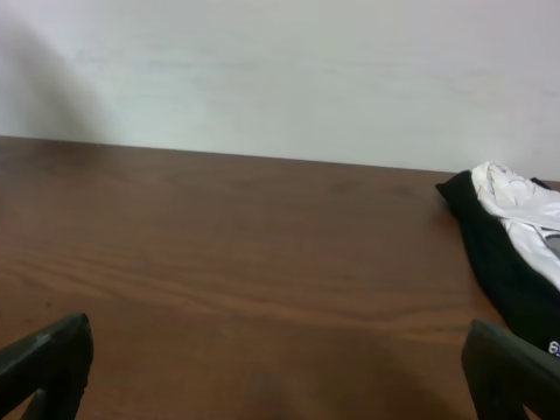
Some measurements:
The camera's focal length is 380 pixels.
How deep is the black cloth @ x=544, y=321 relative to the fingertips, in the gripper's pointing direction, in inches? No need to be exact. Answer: It's 7 inches.
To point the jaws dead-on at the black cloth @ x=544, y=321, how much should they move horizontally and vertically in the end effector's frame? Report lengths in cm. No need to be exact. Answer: Go 22 centimetres right and 14 centimetres down.
